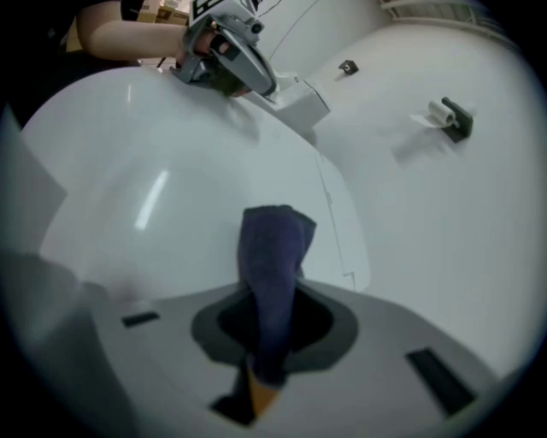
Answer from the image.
Input: How far into the scene is point [367, 168], counting from the camera?
Output: 50.9 cm
Input: Of point [220, 152] and point [274, 284], which has the smaller depth?
Output: point [274, 284]
Input: Depth of point [286, 305] from the viewer?
Output: 7.4 cm
Input: Assess if point [370, 119] is at a larger distance from the camera than point [301, 291]. True or false?
Output: true
Input: What's the depth of point [207, 231] in this frame?
Output: 9.5 cm
Input: How far is point [207, 231] located from point [220, 152]?
Output: 9.0 cm
Input: So how far is point [367, 168] from point [274, 284]?
Output: 66.1 cm
Input: Estimate the distance that separates point [286, 305] and point [370, 119].
Output: 93.9 cm
